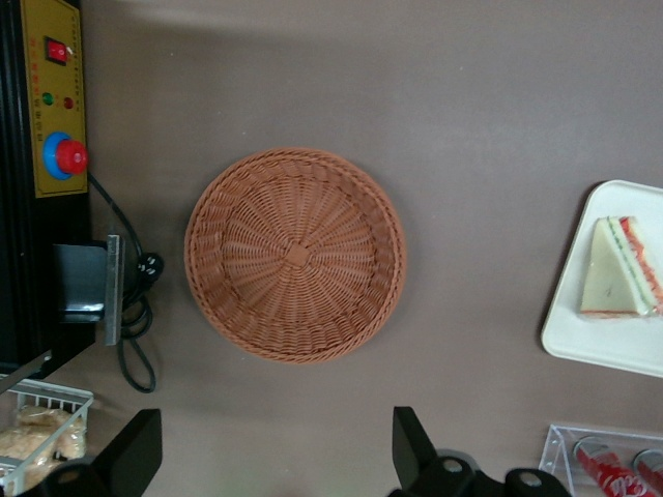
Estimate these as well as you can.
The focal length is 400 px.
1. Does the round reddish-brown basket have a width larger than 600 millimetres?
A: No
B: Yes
A
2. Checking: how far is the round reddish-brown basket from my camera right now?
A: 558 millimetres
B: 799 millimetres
A
